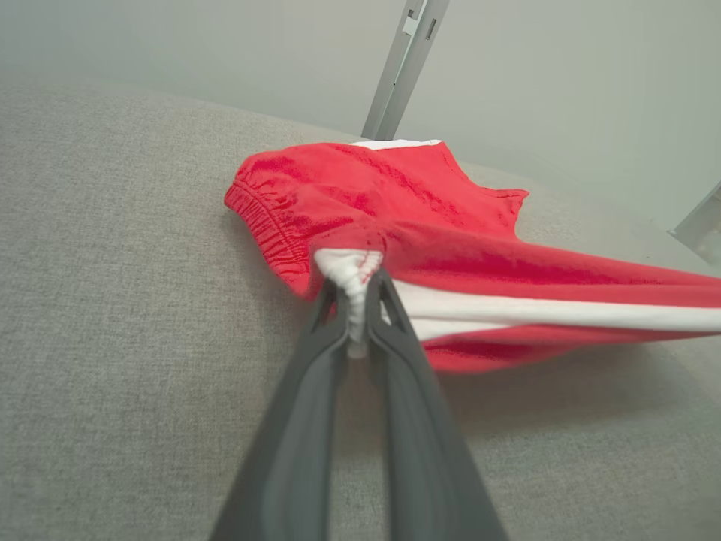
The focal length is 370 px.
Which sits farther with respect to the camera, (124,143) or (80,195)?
(124,143)

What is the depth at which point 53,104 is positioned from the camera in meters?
0.279

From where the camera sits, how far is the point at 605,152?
95.2 cm

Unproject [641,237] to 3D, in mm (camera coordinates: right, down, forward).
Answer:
(388, -45, 515)

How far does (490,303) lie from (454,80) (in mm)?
749

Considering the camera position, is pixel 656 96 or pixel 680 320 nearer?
pixel 680 320

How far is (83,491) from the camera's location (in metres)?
0.124

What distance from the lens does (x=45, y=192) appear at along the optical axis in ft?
0.666

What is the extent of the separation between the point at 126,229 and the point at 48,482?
0.432 feet

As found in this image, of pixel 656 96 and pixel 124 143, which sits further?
pixel 656 96

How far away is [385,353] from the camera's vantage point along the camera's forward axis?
0.075m

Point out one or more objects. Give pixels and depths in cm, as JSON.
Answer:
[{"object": "garment", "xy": [462, 247], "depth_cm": 13.5}, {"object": "metal post", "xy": [405, 68], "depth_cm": 70.5}]

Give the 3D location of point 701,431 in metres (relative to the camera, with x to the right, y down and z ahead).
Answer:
(0.242, 0.115, 0.264)

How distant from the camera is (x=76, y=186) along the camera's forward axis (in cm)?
21.5

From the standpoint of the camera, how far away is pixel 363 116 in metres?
0.748

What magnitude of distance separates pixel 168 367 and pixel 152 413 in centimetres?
2.1

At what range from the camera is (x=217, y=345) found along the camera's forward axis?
17.6cm

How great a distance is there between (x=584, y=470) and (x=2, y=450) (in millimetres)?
271
